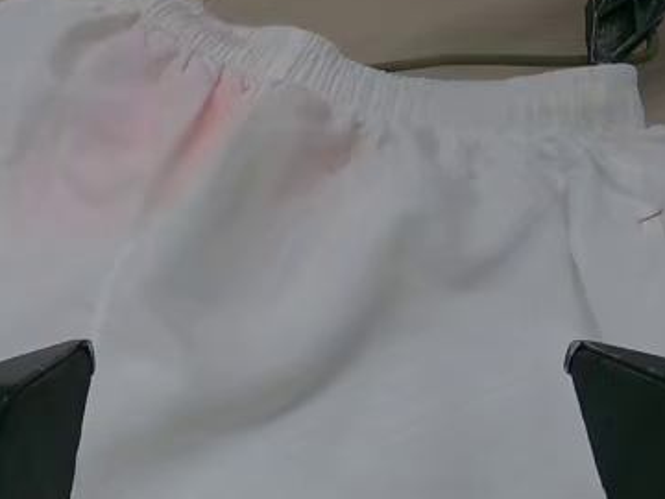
Question: Estimate depth: pixel (446, 135). Answer in millimetres. A rough figure will do.
Answer: Around 307 millimetres.

Question: Is pixel (45, 311) in excess of 100 millimetres from the lens?
Answer: Yes.

Question: i need the depth for pixel (377, 150)
Answer in millimetres. A rough figure will do.
Answer: Around 297 millimetres.

Question: Could you estimate how far the shorts seen at (281, 219) is from the camera? Answer in millimetres. A rough figure will do.
Answer: Around 263 millimetres.

Question: Distance from camera: which is greater, pixel (172, 316) or pixel (584, 91)?
Answer: Pixel (584, 91).

